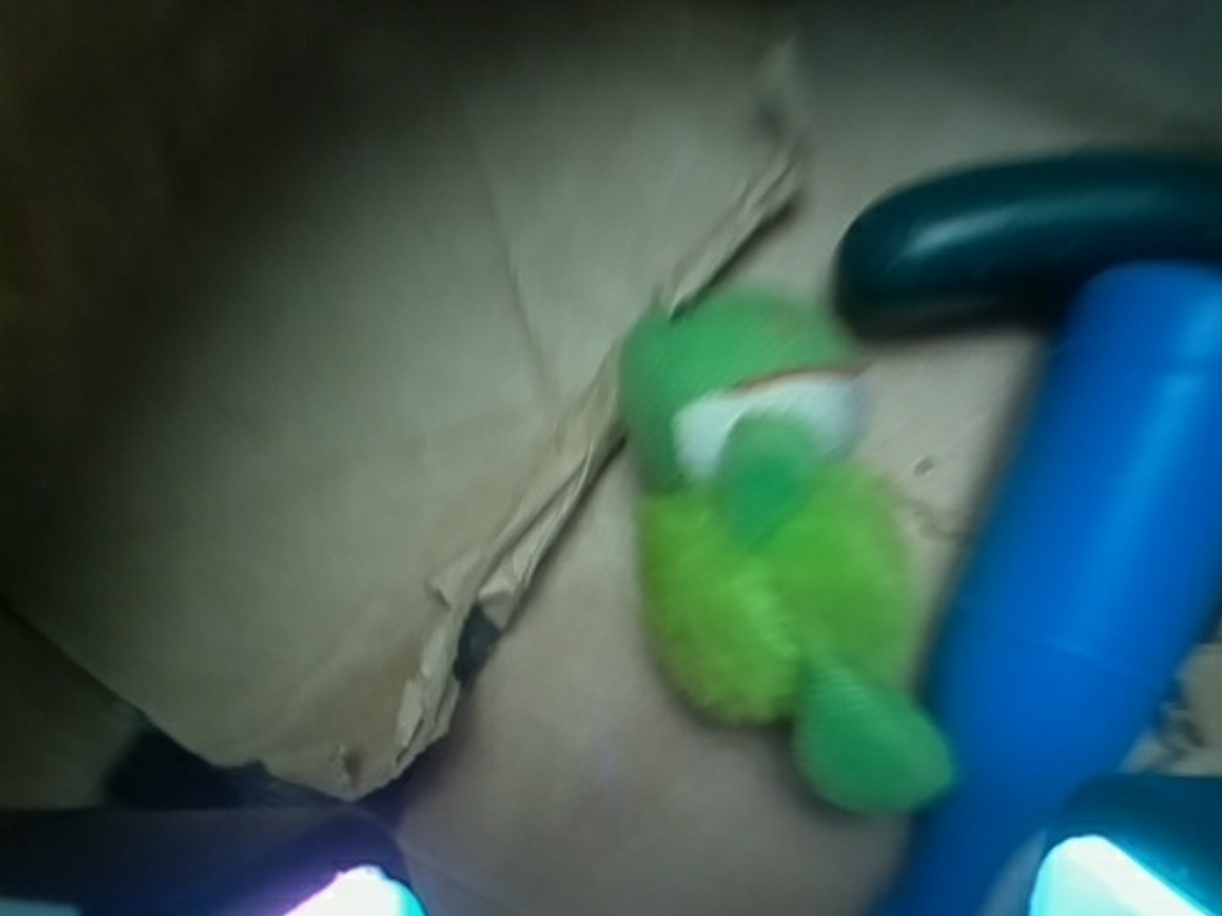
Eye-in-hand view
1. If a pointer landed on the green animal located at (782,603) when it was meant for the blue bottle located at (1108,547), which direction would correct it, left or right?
right
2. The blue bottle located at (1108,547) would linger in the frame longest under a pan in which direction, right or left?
right
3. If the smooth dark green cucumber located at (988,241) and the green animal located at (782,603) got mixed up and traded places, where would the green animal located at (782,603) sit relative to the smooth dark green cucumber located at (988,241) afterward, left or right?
right
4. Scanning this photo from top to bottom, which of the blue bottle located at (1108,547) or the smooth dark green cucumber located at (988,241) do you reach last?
the blue bottle
